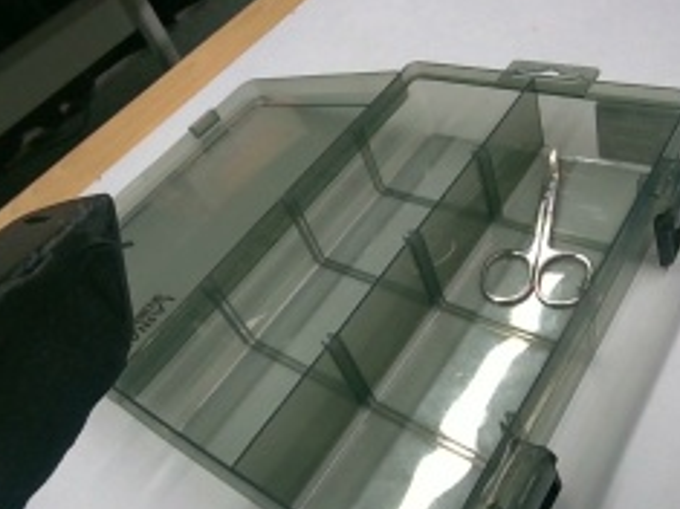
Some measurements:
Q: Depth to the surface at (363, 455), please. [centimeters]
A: 21.3
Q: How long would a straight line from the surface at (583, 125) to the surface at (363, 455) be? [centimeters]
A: 16.2
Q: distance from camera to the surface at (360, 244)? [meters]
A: 0.283
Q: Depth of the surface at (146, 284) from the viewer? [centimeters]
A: 31.0
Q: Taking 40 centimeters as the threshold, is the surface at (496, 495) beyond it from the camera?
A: Nope
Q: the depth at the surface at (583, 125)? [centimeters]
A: 25.9
